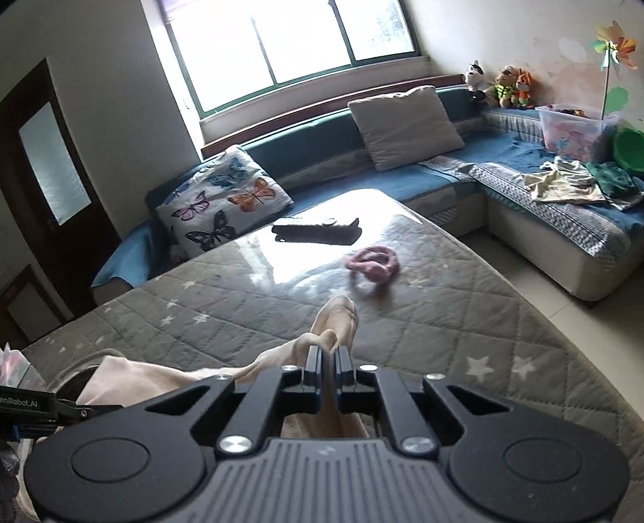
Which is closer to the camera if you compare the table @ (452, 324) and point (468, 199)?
The table @ (452, 324)
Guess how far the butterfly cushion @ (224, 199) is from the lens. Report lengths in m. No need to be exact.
1.50 metres
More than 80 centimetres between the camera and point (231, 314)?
No
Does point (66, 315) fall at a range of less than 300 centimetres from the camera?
Yes
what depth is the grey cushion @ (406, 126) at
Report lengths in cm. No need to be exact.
168 centimetres
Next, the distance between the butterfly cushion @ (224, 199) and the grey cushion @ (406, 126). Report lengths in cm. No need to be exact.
111 centimetres
